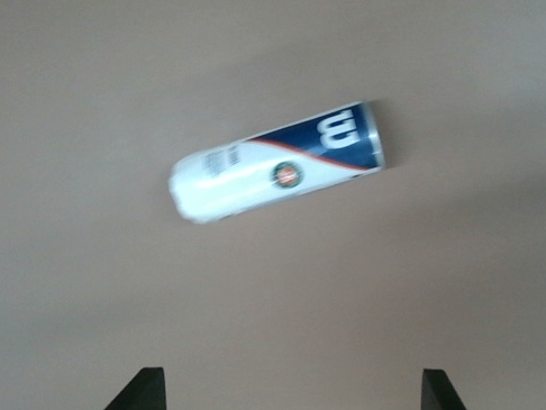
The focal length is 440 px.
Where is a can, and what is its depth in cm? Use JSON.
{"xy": [329, 148], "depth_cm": 41.3}
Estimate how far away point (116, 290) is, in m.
0.540
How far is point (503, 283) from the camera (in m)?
0.511
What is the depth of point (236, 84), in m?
0.478
